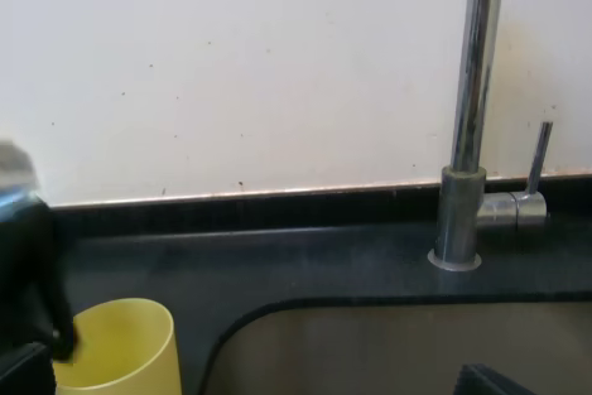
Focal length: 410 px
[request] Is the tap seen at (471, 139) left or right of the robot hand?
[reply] right
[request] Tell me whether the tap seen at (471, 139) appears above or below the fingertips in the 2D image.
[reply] above
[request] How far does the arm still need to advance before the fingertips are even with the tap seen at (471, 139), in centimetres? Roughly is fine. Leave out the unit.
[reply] 28
